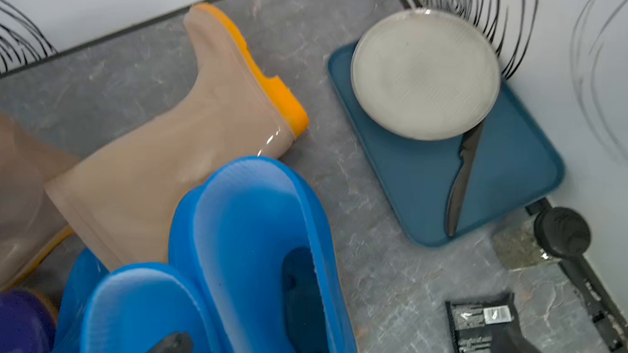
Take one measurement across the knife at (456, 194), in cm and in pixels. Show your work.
True span: about 14.4 cm
Edges: (446, 233), (474, 127)
Span in pixels = sqrt((474 - 446)^2 + (233 - 127)^2) = 110 px
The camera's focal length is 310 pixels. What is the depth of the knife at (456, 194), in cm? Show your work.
Distance = focal length * true span / span in pixels = 310 * 14.4 / 110 = 40.6 cm
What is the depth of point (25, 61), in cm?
53.7
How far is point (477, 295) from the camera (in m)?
0.35
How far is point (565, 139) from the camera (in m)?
0.37
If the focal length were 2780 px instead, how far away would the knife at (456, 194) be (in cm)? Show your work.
Distance = focal length * true span / span in pixels = 2780 * 14.4 / 110 = 363.9 cm
